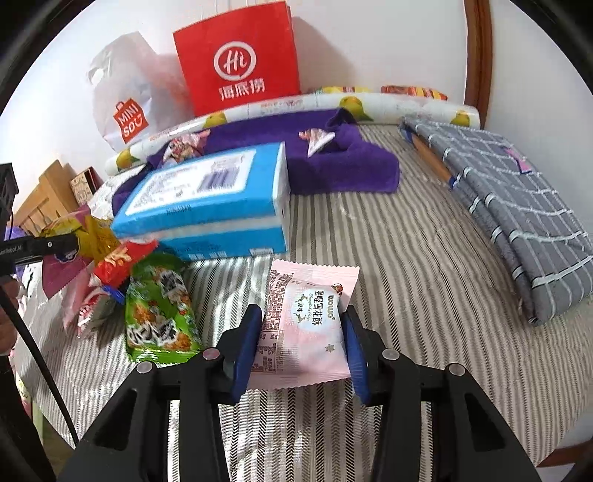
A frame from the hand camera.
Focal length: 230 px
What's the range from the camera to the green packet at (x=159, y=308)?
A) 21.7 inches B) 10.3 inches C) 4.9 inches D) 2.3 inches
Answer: C
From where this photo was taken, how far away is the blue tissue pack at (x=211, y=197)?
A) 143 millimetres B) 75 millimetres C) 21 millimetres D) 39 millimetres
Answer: A
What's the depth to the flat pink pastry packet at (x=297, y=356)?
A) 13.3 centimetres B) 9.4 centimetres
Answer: B
